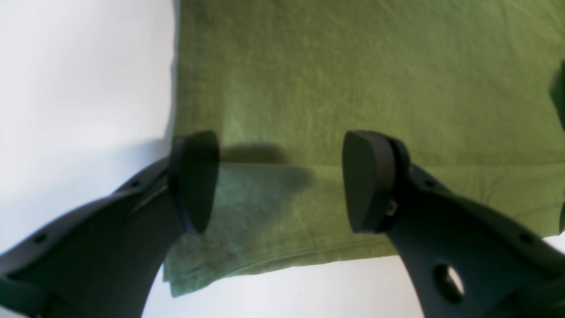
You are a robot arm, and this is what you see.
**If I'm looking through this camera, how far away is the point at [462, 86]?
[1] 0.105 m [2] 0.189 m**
2

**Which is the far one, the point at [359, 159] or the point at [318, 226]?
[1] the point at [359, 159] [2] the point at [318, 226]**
2

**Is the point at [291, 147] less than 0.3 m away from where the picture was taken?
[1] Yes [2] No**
1

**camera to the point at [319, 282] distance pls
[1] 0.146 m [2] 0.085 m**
1

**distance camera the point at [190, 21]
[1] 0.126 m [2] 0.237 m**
1

